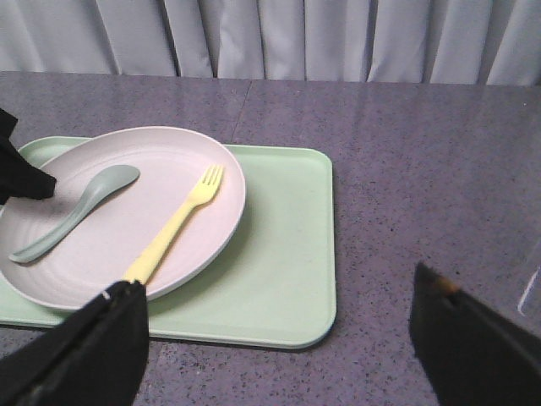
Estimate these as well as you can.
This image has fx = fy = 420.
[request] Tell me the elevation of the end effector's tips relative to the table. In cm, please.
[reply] 18.4
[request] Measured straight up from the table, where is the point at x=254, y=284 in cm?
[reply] 0.0
